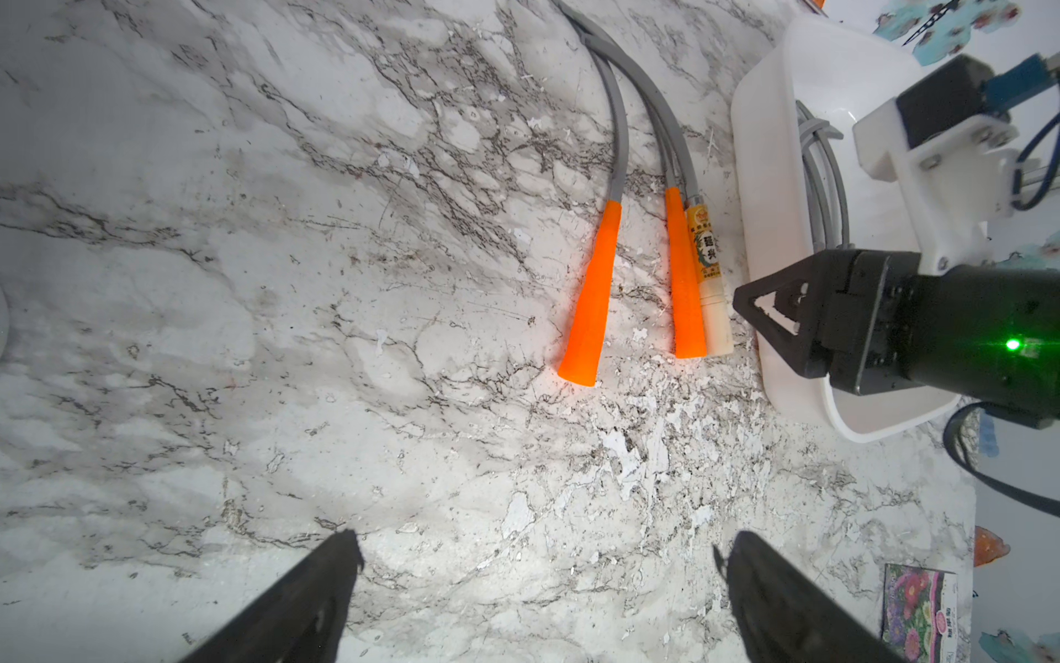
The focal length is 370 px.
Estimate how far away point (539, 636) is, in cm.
27.0
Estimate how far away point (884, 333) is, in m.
0.173
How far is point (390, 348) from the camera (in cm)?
24.4
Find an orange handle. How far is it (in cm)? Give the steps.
Location: (579, 364)
Edges: (575, 383), (611, 200)
Apparent size = √((611 - 575)² + (383 - 200)²) = 187 px
Actual size ≈ 14.5 cm
Distance = focal length × actual size / apparent size = 370 × 14.5 / 187 = 28.7 cm
